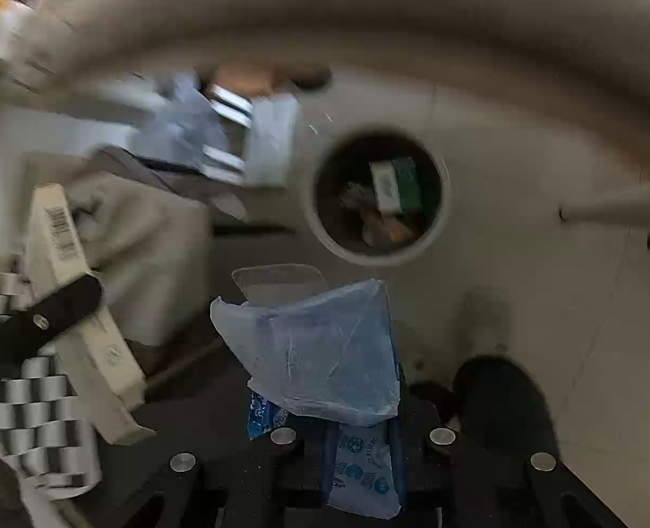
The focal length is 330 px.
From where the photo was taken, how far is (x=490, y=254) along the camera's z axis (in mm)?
707

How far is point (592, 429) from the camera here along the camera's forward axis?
2.048 ft

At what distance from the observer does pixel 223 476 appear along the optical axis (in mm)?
69

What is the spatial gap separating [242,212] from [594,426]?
1.172m

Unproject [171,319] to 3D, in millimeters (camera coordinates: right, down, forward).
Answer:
(-276, 94, 549)

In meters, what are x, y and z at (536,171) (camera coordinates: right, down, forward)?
(0.486, -0.227, 0.649)

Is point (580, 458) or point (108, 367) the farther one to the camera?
point (580, 458)

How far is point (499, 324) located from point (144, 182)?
799mm

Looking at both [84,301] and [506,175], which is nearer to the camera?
[84,301]

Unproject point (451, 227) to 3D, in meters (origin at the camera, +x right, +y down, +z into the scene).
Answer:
(0.290, -0.089, 0.732)

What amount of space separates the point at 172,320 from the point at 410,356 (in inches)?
20.55

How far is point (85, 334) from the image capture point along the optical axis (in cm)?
13.2

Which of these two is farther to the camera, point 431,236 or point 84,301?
point 431,236

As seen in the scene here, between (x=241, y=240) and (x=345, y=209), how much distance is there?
0.369 meters

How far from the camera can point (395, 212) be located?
0.587 metres

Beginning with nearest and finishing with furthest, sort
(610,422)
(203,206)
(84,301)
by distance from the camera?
(84,301) < (203,206) < (610,422)

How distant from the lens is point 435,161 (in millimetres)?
499

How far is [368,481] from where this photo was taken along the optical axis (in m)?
0.089

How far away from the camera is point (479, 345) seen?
0.731 metres

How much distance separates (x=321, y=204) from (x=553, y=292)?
575mm

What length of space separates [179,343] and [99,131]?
1.789ft

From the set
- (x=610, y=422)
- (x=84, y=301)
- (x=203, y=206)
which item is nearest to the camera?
(x=84, y=301)

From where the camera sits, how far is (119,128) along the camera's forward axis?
686 mm
